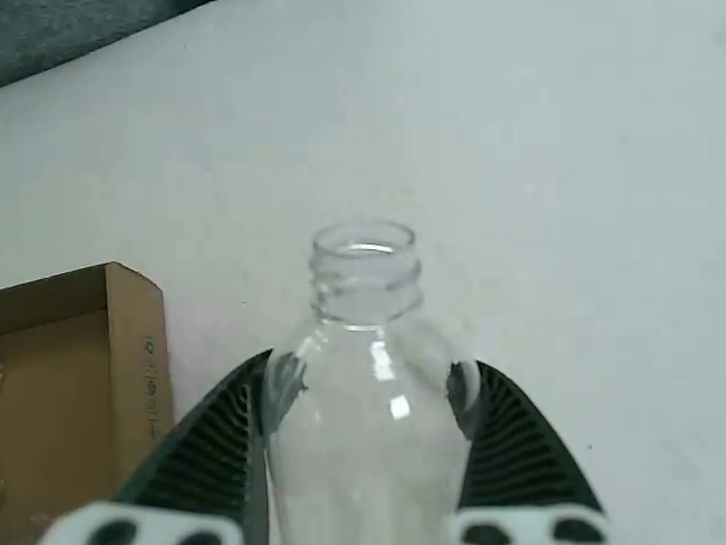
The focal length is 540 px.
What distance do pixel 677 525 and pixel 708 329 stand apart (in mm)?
94

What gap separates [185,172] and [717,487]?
32.6 centimetres

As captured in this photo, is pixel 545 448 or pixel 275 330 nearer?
pixel 545 448

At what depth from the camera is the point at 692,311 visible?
0.267 meters

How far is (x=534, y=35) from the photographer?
0.317 m

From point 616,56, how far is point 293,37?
0.638 ft

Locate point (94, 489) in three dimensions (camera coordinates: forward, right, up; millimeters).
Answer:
(273, -135, -109)

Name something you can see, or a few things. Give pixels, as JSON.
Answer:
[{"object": "uncapped bottle", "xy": [363, 279]}]

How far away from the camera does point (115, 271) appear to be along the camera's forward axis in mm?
259

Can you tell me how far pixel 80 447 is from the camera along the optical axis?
28.0 cm

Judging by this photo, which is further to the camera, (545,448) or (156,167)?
(156,167)

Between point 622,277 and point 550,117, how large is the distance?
9.8 centimetres

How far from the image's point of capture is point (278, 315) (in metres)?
0.298

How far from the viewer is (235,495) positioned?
0.290 feet

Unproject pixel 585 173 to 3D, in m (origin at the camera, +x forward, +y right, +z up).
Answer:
(0.291, 0.121, 0.054)

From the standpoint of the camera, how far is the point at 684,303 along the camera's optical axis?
0.880 ft

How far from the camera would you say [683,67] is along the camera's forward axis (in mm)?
298
